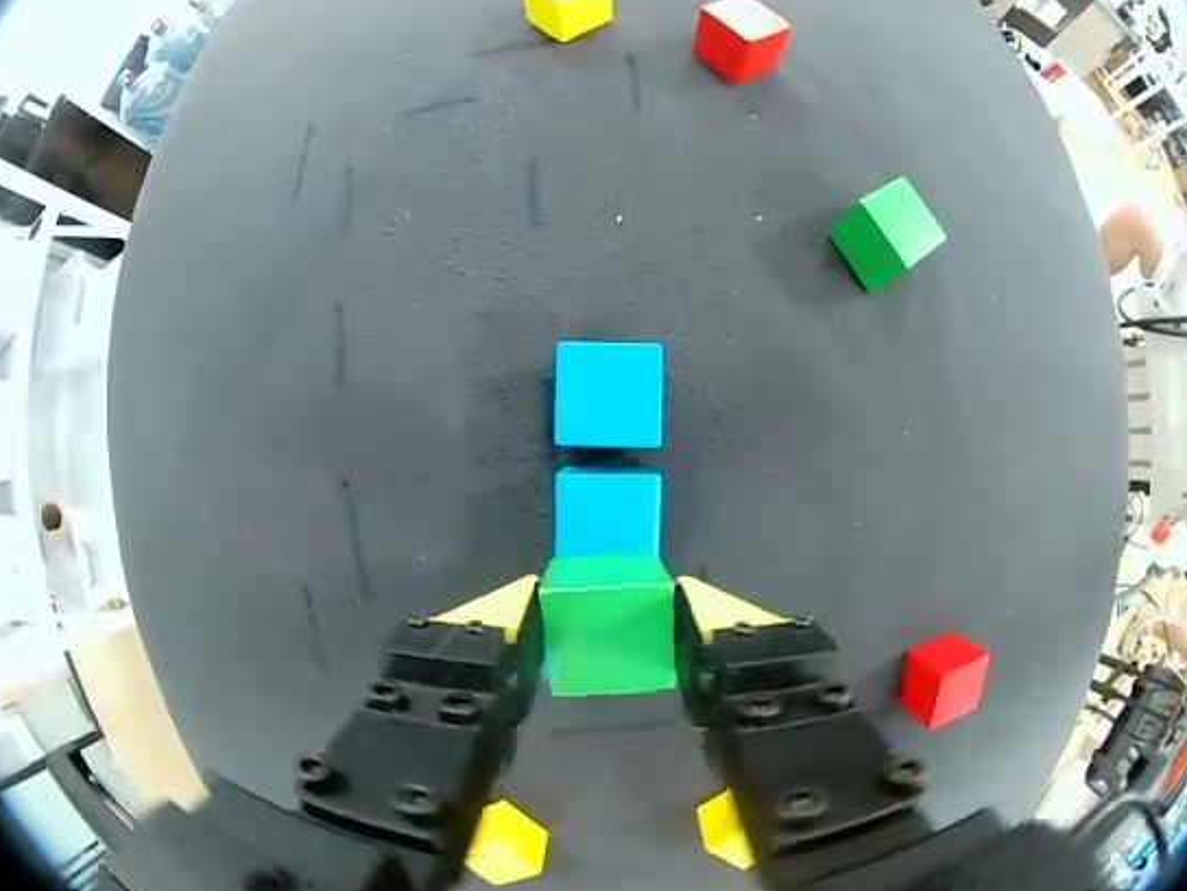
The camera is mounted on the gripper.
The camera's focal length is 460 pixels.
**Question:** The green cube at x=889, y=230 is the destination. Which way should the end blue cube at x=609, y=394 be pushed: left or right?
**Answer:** right

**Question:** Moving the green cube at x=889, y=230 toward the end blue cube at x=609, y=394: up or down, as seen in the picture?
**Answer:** down

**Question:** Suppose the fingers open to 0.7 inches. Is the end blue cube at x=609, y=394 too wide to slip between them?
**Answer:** yes

